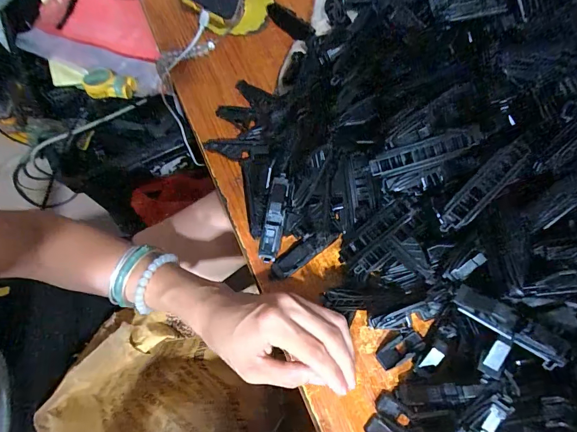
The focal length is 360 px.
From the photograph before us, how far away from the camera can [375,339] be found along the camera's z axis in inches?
12.38

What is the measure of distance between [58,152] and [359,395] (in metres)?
0.754

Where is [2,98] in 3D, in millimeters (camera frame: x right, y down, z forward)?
(-801, -329, 974)

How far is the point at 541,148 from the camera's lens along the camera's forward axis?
10.05 inches

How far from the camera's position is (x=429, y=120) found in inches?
10.94

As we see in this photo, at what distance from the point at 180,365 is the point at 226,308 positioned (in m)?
0.316

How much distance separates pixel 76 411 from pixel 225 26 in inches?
18.60

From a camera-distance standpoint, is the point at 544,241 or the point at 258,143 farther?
the point at 258,143

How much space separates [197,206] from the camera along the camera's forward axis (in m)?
0.454

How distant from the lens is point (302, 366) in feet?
0.862

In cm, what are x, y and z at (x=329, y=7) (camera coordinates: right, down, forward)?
(4.6, -24.2, 41.9)

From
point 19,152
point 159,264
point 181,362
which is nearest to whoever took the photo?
point 159,264

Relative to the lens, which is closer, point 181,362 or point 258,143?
point 258,143

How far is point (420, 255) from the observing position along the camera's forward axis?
0.968 ft

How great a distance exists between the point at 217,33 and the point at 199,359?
0.484 metres

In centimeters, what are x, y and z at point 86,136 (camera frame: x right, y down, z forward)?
(-43.8, -17.2, 76.1)

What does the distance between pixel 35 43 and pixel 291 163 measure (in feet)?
2.781

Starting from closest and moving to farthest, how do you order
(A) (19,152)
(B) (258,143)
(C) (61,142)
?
(B) (258,143), (C) (61,142), (A) (19,152)

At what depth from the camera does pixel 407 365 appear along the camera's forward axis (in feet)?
0.998

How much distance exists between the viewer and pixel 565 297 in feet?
0.838

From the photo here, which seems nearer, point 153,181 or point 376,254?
point 376,254

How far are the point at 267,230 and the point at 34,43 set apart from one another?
86.2cm

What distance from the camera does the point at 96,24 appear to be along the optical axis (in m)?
0.840
